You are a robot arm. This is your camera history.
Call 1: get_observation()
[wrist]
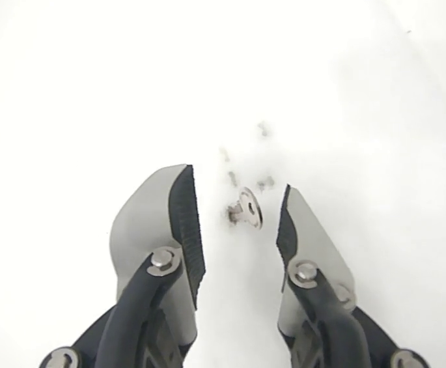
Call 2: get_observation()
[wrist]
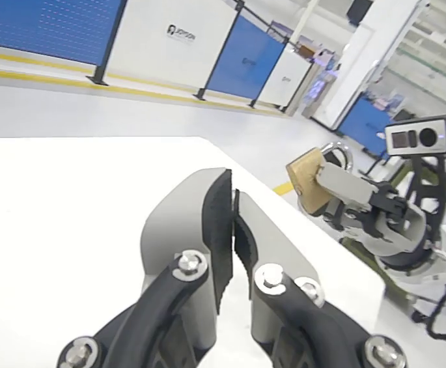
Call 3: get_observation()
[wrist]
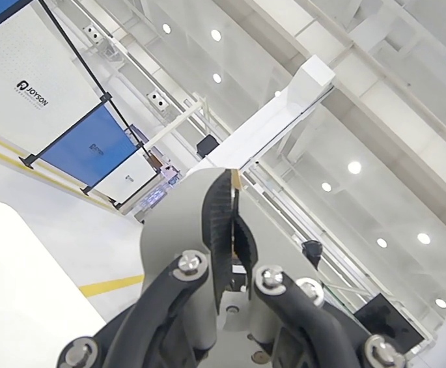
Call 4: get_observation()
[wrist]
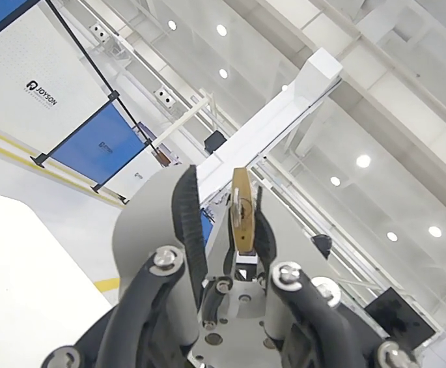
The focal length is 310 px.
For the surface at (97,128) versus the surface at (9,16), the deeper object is the surface at (97,128).
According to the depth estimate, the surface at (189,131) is 7054 millimeters from the camera.
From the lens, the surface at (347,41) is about 3962 millimeters away.
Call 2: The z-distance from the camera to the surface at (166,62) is 3168 millimeters.
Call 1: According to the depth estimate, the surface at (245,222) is 155 millimeters from the camera.
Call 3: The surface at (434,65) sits 3220 millimeters from the camera.
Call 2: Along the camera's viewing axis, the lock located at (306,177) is 245 millimeters out.
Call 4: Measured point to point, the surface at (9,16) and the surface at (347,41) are 3618 millimeters apart.
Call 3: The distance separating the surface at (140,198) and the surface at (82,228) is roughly 2411 millimeters.
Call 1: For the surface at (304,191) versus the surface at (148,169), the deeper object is the surface at (148,169).
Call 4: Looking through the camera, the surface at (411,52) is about 3427 millimeters away.
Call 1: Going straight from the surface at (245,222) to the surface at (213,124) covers 56 millimeters.
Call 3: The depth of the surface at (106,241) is 3709 millimeters.
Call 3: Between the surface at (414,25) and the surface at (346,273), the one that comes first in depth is the surface at (414,25).
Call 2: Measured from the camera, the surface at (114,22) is 2468 millimeters away.
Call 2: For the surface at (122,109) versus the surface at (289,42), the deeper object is the surface at (289,42).
